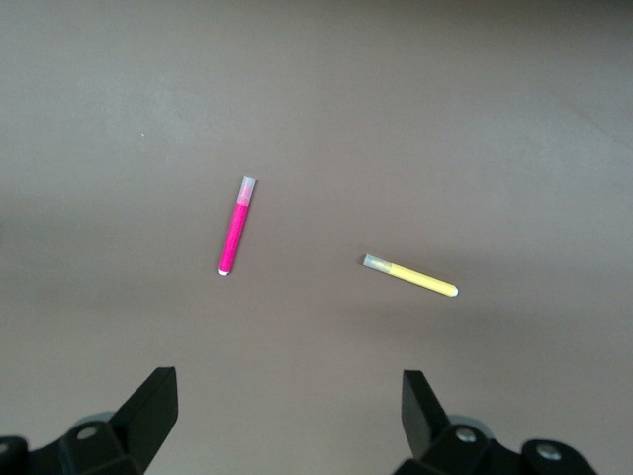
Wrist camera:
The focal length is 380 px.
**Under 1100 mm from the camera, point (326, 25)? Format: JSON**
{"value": true}

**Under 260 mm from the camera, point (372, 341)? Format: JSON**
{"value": false}

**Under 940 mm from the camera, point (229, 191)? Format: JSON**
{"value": true}

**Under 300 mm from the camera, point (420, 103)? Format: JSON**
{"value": false}

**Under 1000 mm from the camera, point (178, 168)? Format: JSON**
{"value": true}

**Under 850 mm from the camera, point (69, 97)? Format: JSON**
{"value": true}

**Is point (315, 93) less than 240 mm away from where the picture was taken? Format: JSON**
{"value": false}

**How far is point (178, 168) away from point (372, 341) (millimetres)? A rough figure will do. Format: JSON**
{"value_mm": 347}

